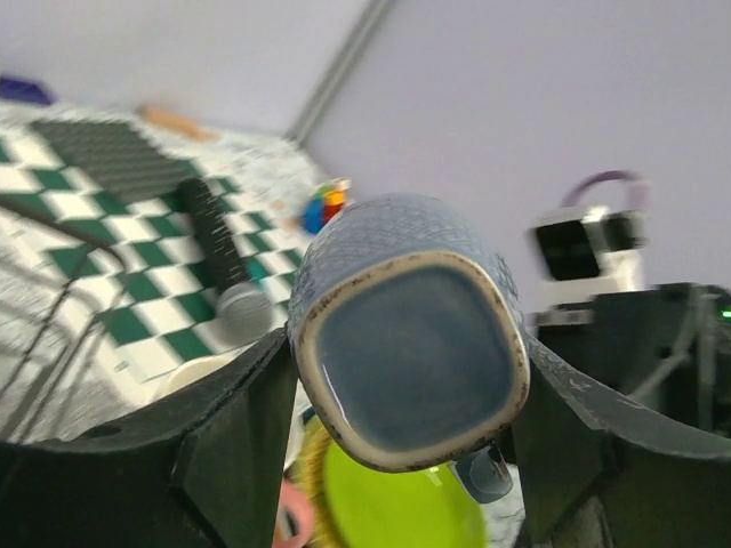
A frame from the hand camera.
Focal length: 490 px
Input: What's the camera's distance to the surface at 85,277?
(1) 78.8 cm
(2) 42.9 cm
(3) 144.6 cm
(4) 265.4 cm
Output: 2
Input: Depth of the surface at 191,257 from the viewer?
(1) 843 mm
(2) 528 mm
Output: 2
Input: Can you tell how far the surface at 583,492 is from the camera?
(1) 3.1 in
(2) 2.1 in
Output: 1
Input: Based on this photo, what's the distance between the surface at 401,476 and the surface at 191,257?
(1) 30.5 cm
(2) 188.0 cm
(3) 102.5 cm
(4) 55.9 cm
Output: 1
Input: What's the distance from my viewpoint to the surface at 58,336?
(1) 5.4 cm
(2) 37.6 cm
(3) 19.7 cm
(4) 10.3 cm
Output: 2
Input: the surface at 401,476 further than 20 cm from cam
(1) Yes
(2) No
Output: 1
